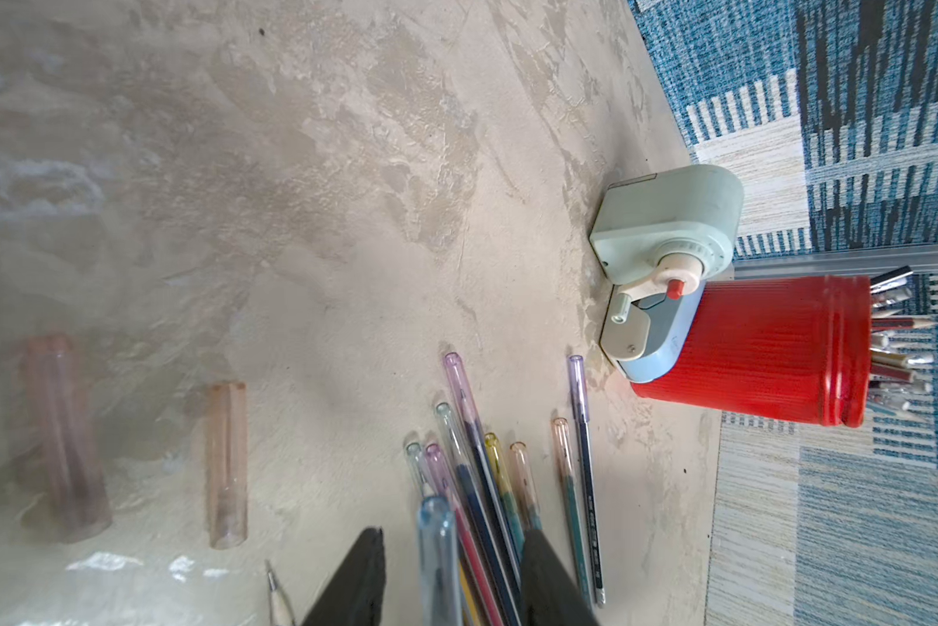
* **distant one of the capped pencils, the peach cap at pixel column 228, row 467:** the capped pencils
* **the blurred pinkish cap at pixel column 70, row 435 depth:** 0.099 meters
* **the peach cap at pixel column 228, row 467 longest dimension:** 0.049 meters
